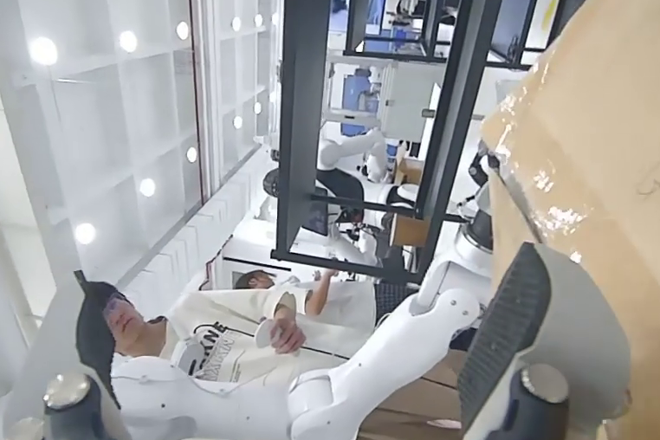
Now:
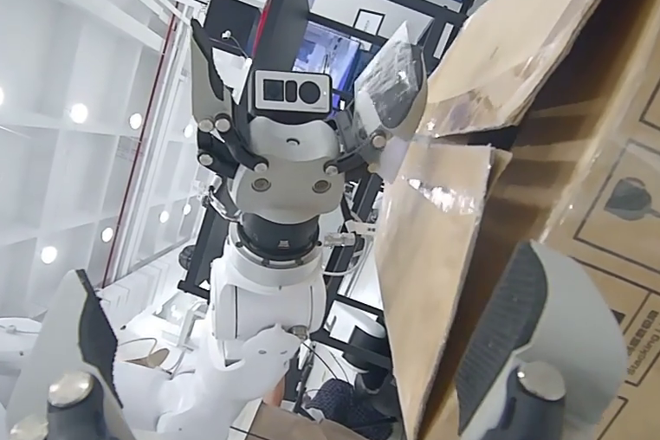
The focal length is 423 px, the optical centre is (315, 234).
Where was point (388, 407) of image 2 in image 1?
hidden
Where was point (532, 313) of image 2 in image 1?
on the gripper
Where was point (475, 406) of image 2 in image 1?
on the gripper
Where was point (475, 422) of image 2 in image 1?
on the gripper
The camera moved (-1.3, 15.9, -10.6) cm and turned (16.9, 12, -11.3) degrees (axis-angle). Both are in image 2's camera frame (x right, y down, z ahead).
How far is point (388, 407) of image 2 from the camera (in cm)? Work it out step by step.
In image 1: hidden, so can't triangulate
Depth ≈ 167.0 cm
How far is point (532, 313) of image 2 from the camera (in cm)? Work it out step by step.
In image 1: it moves with the camera, so can't triangulate
Depth ≈ 8.2 cm
